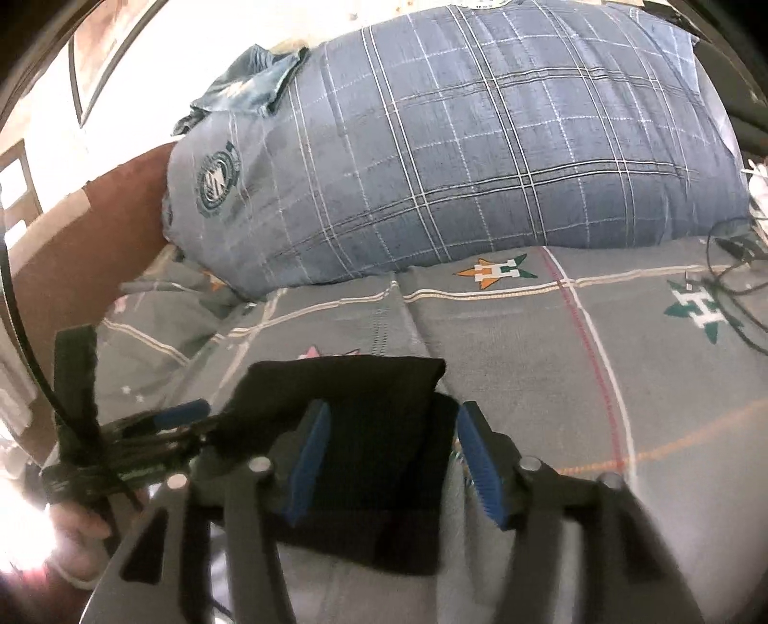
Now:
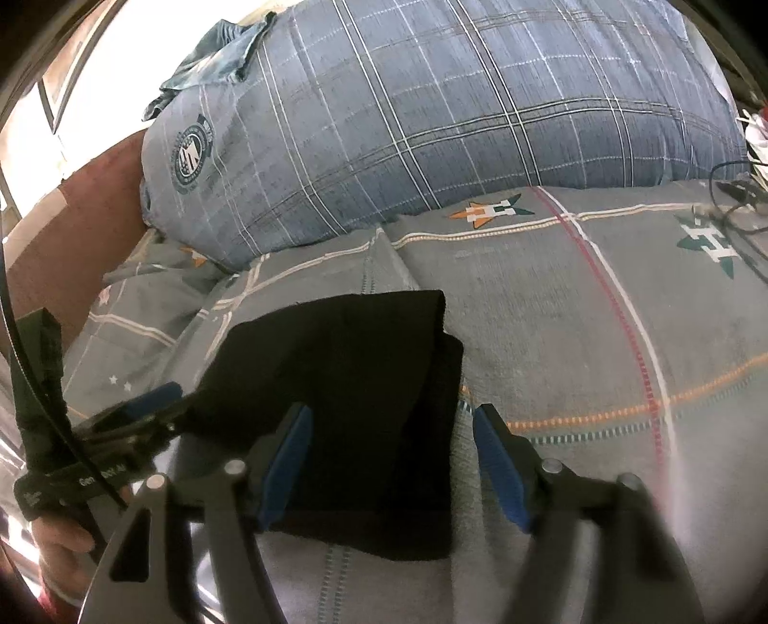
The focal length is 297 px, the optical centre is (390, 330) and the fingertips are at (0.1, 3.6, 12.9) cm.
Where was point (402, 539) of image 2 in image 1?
[397, 559]
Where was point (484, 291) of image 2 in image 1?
[482, 354]
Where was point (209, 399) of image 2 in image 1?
[234, 421]
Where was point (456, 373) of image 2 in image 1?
[450, 430]
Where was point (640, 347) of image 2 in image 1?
[614, 411]
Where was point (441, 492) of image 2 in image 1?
[432, 524]
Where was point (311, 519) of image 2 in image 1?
[320, 536]
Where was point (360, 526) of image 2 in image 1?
[364, 546]
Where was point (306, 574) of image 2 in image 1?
[311, 585]
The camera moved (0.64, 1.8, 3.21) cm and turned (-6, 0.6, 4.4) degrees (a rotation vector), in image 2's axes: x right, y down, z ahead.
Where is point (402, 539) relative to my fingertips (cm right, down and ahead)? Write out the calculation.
Match in image 1: (397, 559)
Lens distortion: too large to triangulate
Depth ≈ 11.8 cm
Right of the camera ≈ 0.6 cm
Down from the camera ≈ 10.2 cm
Offset = (right, down, depth) − fingertips = (0.6, 10.2, 11.8) − (0.1, 3.6, 12.9) = (0.5, 6.6, -1.1) cm
Is that point where the fingertips would close? no
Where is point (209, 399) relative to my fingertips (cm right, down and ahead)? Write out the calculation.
Match in image 1: (234, 421)
Lens distortion: too large to triangulate
Depth ≈ 15.3 cm
Right of the camera ≈ -11.1 cm
Down from the camera ≈ 4.2 cm
Offset = (right, down, depth) − fingertips = (-11.1, 4.2, 15.3) − (0.1, 3.6, 12.9) = (-11.2, 0.6, 2.4) cm
Is that point where the fingertips would close? no
